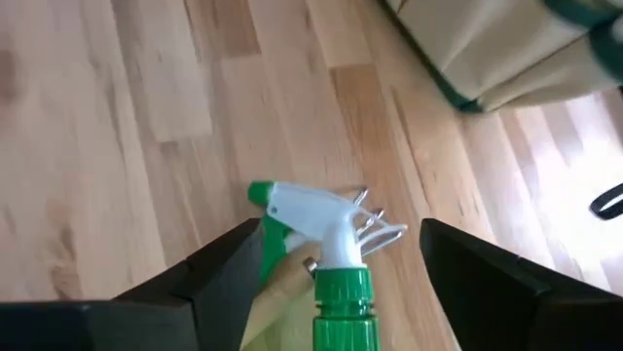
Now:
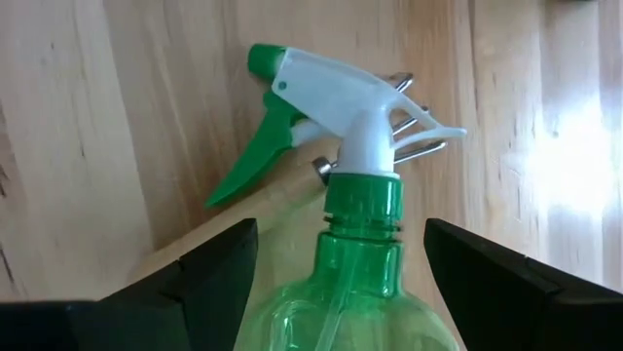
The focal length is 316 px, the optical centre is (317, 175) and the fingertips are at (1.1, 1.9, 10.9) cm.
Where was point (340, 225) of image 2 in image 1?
[328, 310]
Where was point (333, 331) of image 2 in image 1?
out of view
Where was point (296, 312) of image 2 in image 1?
out of view
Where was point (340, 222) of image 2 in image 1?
[328, 307]
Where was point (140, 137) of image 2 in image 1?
[172, 260]
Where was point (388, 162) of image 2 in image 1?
[357, 256]
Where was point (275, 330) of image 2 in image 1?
out of view
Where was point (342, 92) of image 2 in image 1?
[316, 209]
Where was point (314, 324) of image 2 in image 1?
out of view
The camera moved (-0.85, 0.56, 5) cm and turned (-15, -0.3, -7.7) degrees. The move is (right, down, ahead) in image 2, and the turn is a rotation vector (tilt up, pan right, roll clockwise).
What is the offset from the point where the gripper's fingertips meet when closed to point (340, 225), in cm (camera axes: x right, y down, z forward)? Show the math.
In image 1: (328, 310)
Lens distortion: small
Corrected for the turn = (328, 310) rotated by (15, 0.3, 7.7) degrees = (317, 221)
Parallax in x = 317 − 340 = -23 px
Pixels from centre = 317 − 317 = 0 px
Depth = (focal length × move right − pixels from centre × move ahead) ÷ parallax = (316 × (-0.85) − 0 × 5) ÷ (-23) = (-268.6 − 0) ÷ (-23) = -268.6 ÷ (-23) = 11.7 cm
Right of the camera = (x − centre x) × depth ÷ focal length = (340 − 317) × 11.7 ÷ 316 = 0.9 cm
Down from the camera = (y − centre y) × depth ÷ focal length = (225 − 175) × 11.7 ÷ 316 = 1.9 cm
Offset = (right, down, depth) − fingertips = (0.9, 1.9, 11.7) − (1.1, 1.9, 10.9) = (-0.2, 0.0, 0.8) cm
Is that point where the fingertips would close? maybe
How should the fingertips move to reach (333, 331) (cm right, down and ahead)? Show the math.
In image 1: out of view, so can't triangulate
Depth ≈ 11.1 cm
Right of the camera = (x − centre x) × depth ÷ focal length = (333 − 317) × 11.1 ÷ 316 = 0.6 cm
Down from the camera = (y − centre y) × depth ÷ focal length = (331 − 175) × 11.1 ÷ 316 = 5.5 cm
Offset = (right, down, depth) − fingertips = (0.6, 5.5, 11.1) − (1.1, 1.9, 10.9) = (-0.5, 3.6, 0.2) cm
Is that point where the fingertips would close? no
